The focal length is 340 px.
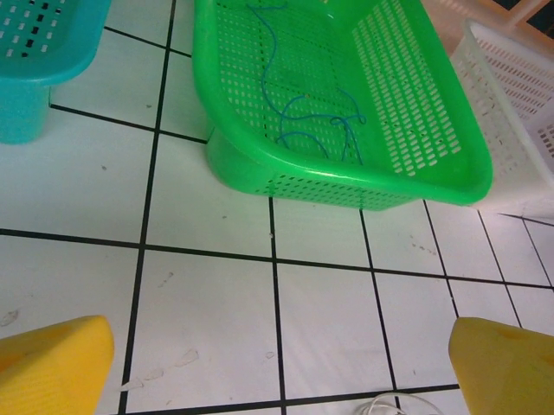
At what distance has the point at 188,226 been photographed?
0.252m

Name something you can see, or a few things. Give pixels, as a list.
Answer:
- thin dark blue cable (342,120)
- green basket (346,186)

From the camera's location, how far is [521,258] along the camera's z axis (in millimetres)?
437

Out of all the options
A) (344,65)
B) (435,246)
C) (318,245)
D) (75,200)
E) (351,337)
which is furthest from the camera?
(344,65)

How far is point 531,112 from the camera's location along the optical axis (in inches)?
23.78

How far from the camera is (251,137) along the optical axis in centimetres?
18.6

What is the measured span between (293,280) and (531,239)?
392mm

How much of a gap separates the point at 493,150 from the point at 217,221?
320 millimetres

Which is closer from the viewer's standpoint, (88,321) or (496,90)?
(88,321)

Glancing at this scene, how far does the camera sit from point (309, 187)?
0.854ft

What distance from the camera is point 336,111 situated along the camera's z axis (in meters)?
0.388

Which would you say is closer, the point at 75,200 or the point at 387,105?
the point at 75,200

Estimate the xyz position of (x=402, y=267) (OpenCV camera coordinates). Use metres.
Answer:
(0.124, 0.057, 0.332)

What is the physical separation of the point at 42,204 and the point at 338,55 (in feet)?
1.236

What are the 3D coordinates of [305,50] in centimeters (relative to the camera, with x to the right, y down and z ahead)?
(3.6, -19.4, 41.5)

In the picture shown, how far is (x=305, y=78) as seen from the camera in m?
0.390

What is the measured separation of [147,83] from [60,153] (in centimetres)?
9.9

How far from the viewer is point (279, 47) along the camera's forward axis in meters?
0.395
